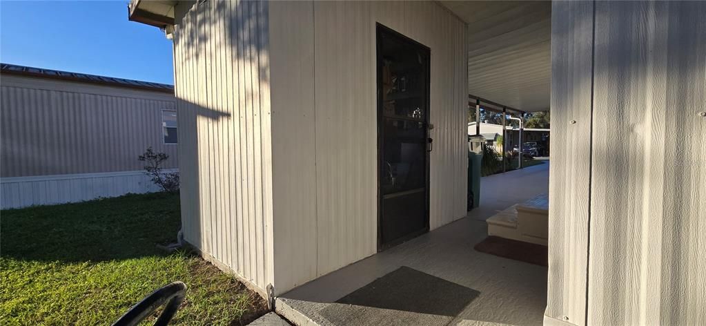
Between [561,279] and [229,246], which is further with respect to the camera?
[229,246]

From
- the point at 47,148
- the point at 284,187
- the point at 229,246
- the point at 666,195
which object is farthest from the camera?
the point at 47,148

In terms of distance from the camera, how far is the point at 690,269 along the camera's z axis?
1318 mm

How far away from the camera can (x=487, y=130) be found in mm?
24422

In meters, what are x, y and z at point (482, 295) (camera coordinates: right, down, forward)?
(0.95, 0.97, 2.25)

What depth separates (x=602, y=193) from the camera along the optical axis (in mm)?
1490

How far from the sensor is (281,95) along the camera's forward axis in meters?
2.23

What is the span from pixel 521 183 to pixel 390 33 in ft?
22.7

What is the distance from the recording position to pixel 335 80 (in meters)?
2.63

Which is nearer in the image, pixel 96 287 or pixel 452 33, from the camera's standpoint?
pixel 96 287

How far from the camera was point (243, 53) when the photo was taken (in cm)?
241

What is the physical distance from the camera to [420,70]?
3.58m

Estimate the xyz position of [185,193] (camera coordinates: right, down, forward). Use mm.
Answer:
(-1924, 354, 3549)

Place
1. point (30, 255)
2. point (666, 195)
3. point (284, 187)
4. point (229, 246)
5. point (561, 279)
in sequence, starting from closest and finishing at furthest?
point (666, 195) → point (561, 279) → point (284, 187) → point (229, 246) → point (30, 255)

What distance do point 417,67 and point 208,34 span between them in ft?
7.22

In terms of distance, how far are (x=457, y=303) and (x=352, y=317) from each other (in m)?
0.75

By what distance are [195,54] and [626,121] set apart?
343cm

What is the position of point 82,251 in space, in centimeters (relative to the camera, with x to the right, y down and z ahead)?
(-308, 101, 351)

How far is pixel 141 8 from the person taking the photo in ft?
11.1

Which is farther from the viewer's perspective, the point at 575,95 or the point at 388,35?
the point at 388,35

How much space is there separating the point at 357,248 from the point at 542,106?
458 inches

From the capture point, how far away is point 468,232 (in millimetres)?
3814

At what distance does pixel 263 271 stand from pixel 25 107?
324 inches
